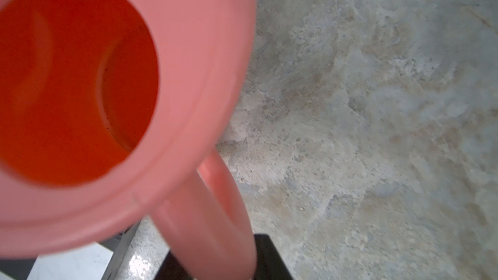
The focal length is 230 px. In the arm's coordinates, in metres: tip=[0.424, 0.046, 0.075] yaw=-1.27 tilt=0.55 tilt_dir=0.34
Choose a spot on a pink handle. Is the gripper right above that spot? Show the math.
Pink handle: pixel (208, 255)
Spot straight below the gripper: (224, 201)
Gap right in the picture ≈ -0.002 m
Gap up in the picture ≈ 0.015 m (as if seen from straight overhead; perspective puts the point's pixel below the landing spot)
Picture right, in the arm's axes = (cos(yaw), sin(yaw)) = (cos(-1.27), sin(-1.27)) = (0.296, -0.955)
Picture up, in the arm's axes = (-sin(yaw), cos(yaw)) = (0.955, 0.296)
Move = gap right · picture right + gap up · picture up = -0.002 · (0.296, -0.955) + 0.015 · (0.955, 0.296) = (0.014, 0.006) m
New position = tip + move = (0.424, 0.046) + (0.014, 0.006) = (0.438, 0.052) m
Distance to move = √(0.014² + 0.006²) = 0.015 m
Lined up (within 0.02 m)? 0.015 < 0.02, so yes
